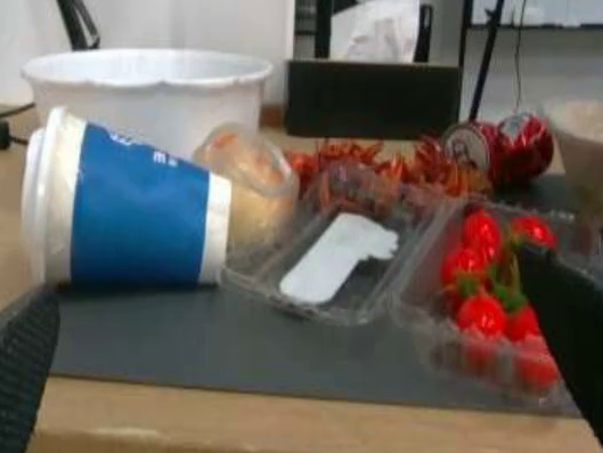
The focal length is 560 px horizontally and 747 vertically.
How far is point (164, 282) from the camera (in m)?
0.339
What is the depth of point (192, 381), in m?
0.265
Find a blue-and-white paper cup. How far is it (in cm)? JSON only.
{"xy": [119, 211], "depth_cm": 31.7}
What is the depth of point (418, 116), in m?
0.719
